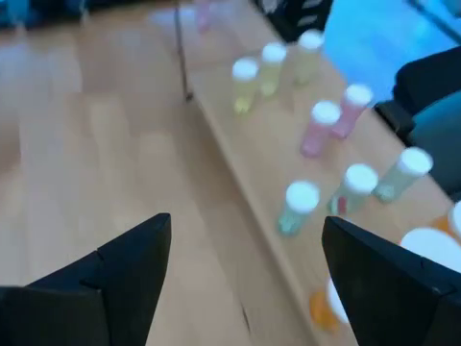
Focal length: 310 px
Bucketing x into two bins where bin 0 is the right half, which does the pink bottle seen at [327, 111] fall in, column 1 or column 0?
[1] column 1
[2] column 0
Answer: [2] column 0
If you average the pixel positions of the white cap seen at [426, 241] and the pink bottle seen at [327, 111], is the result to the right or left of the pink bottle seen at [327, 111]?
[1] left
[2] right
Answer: [2] right
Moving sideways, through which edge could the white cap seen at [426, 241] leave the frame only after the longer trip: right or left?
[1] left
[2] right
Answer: [1] left
